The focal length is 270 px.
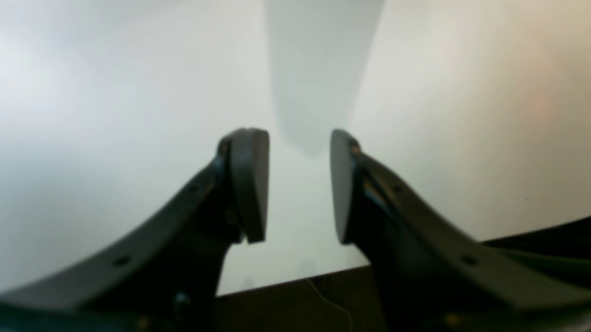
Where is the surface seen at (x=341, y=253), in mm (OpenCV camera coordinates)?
(39, 74, 226)

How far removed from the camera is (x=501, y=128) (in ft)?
0.917

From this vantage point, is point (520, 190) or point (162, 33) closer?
point (162, 33)

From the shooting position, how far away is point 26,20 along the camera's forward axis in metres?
0.199

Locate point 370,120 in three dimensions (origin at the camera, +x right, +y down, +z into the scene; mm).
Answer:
(70, -42, 249)

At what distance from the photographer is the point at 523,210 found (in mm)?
269

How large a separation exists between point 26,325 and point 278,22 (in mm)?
255

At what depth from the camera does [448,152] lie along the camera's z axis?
26.1 centimetres

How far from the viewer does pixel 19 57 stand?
19.5cm

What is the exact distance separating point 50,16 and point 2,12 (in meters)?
0.032

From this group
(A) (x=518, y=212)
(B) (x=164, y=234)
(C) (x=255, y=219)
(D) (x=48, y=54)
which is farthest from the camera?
(A) (x=518, y=212)

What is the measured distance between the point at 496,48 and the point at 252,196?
344 millimetres

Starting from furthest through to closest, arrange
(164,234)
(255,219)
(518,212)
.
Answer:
(518,212) → (255,219) → (164,234)

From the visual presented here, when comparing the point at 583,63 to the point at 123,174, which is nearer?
the point at 123,174

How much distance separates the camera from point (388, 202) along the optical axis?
0.248 feet

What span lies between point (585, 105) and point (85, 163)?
520mm

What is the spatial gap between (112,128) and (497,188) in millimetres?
351

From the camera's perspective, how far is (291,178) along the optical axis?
227 millimetres

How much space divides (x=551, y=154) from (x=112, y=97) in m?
0.429

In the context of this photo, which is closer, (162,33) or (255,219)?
(255,219)

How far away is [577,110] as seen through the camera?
30.9 centimetres

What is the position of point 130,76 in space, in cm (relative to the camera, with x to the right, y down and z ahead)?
(-12.8, -7.0, 21.0)

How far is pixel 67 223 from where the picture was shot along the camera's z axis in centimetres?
18.9
